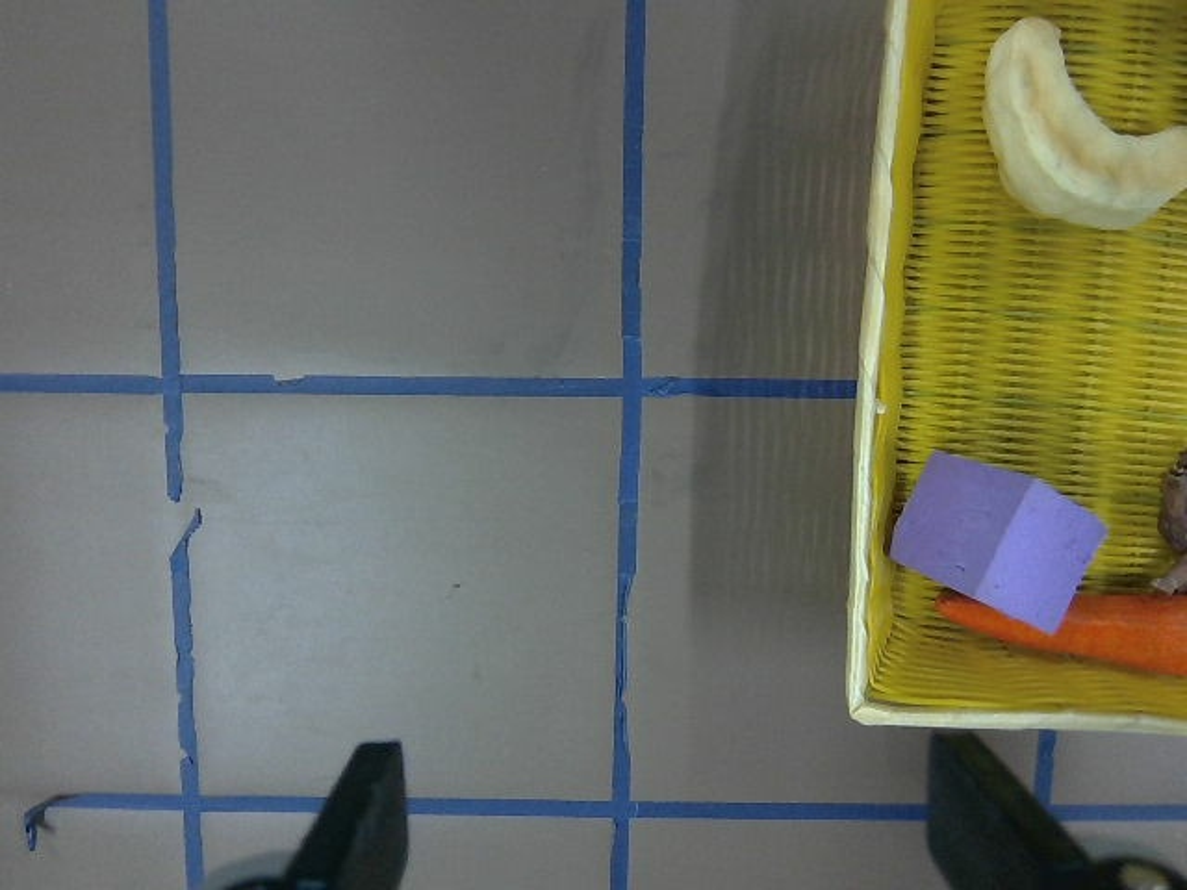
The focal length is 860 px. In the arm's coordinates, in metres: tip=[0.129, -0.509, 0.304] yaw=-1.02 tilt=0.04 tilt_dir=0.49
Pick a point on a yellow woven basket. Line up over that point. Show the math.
Yellow woven basket: at (1024, 338)
Where the gripper would land: (623, 520)
Gap right in the picture ~ 0.209 m
Gap up in the picture ~ 0.091 m
Picture right, in the arm's axes = (cos(yaw), sin(yaw)) = (cos(-1.02), sin(-1.02)) = (0.523, -0.852)
Picture up, in the arm's axes = (-sin(yaw), cos(yaw)) = (0.852, 0.523)
Move = gap right * picture right + gap up * picture up = 0.209 * (0.523, -0.852) + 0.091 * (0.852, 0.523) = (0.187, -0.130) m
Target = tip + move = (0.129, -0.509) + (0.187, -0.130) = (0.316, -0.639) m
Distance to move = sqrt(0.187**2 + (-0.130)**2) = 0.228 m
Lined up already (within 0.02 m)? 0.228 >= 0.02, so no
